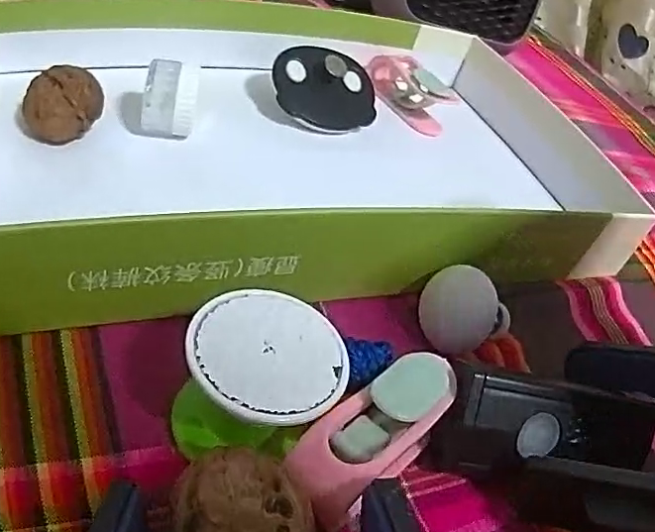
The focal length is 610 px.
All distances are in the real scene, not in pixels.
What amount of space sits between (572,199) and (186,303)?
190mm

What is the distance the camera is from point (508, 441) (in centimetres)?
14.3

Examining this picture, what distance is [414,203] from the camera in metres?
0.233

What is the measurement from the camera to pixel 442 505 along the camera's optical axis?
142 millimetres

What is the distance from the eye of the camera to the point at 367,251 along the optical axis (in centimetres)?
16.7

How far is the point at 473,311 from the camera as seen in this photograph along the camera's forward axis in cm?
16.9

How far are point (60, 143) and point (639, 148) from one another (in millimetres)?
374

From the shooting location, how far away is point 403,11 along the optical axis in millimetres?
359

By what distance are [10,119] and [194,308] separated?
11.3cm

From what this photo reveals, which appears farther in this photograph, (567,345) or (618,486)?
(567,345)

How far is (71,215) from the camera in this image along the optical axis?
172 millimetres

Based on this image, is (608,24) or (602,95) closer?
(602,95)

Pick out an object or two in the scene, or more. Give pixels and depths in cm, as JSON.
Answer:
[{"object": "white lid", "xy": [266, 357], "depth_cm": 12.0}, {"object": "black disc", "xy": [325, 89], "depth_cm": 24.8}, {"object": "white roll", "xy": [166, 96], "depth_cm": 20.0}, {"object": "walnut", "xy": [62, 104], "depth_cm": 18.5}, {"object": "pink clip", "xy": [409, 91], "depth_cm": 28.0}, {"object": "green-and-white box", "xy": [155, 272], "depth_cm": 14.1}]

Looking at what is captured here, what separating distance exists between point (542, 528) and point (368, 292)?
8.5 centimetres

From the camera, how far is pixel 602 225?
0.688ft

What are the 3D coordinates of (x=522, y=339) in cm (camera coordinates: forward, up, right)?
(19.7, -2.3, 6.6)

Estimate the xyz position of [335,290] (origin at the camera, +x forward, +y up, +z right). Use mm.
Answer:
(176, -7, 2)

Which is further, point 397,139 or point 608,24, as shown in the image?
point 608,24
